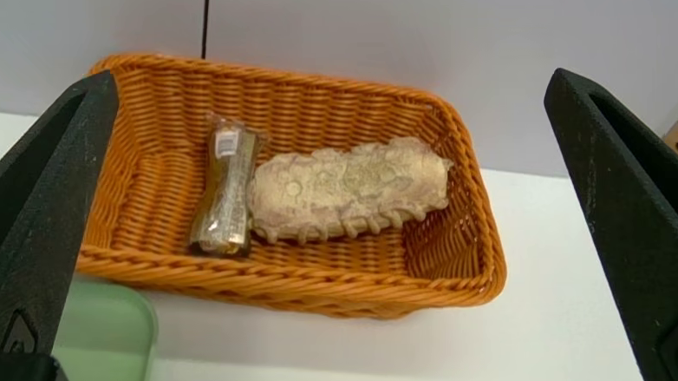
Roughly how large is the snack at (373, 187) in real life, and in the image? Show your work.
Actual span ~ 14.2 cm
Edges: (251, 204), (446, 177)
Span in pixels = sqrt((446 - 251)**2 + (204 - 177)**2) = 197 px
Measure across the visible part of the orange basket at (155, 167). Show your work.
Actual span ~ 18.0 cm
Edges: (281, 309), (311, 75)
Span in pixels = sqrt((311 - 281)**2 + (309 - 75)**2) = 236 px
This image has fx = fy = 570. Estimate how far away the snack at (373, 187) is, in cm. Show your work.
Depth = focal length * actual span / span in pixels = 570 * 14.2 / 197 = 41.1 cm
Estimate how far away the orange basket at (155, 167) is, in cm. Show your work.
Depth = focal length * actual span / span in pixels = 570 * 18.0 / 236 = 43.5 cm
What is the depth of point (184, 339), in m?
0.377
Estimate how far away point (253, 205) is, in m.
0.415
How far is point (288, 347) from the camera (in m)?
0.384
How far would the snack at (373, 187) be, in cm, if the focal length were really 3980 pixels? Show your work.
Depth = focal length * actual span / span in pixels = 3980 * 14.2 / 197 = 286.9 cm
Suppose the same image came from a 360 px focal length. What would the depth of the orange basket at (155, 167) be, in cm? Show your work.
Depth = focal length * actual span / span in pixels = 360 * 18.0 / 236 = 27.5 cm
